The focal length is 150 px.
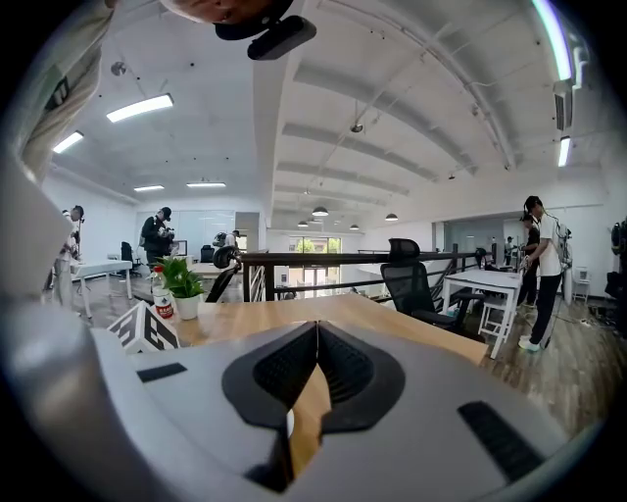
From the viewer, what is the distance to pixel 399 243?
112.8cm

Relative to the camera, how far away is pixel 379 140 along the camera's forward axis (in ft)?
9.961

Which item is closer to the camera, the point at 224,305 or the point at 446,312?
the point at 224,305

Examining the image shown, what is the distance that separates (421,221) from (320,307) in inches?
249.01

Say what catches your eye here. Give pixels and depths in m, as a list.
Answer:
- potted plant (182,283): 0.450 m

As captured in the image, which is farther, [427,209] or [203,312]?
[427,209]

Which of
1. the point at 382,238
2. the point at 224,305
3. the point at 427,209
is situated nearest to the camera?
the point at 224,305

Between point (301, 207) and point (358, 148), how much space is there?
328.6 cm

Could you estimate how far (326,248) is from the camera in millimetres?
6408

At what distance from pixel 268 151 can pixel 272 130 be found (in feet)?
1.169

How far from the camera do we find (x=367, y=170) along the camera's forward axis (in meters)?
4.461

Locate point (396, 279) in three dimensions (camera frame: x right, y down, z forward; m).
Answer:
(0.604, 0.229, 1.035)

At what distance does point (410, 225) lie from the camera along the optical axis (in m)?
5.756

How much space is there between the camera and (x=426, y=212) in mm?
4964

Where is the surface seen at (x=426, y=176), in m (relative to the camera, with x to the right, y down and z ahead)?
(3.835, -2.541, 4.166)

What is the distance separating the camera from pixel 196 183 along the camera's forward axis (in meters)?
3.372

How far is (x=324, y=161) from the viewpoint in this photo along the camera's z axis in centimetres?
410.2

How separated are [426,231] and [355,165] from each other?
3907 mm
